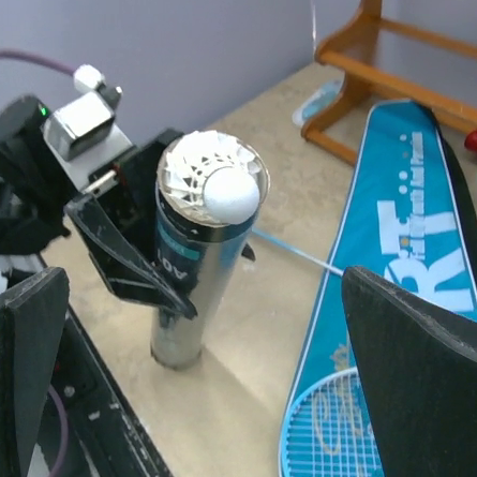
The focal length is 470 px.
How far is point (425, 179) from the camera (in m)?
0.688
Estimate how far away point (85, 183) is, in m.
0.367
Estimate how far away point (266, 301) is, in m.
0.660
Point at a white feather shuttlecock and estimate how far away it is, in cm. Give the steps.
Position in the image: (211, 168)
Opposite edges: (189, 217), (236, 139)
Apparent size = sqrt((236 - 189)^2 + (217 - 139)^2) = 91 px
True size: about 5.4 cm
Depth = focal length * true size / apparent size = 470 * 5.4 / 91 = 27.9 cm
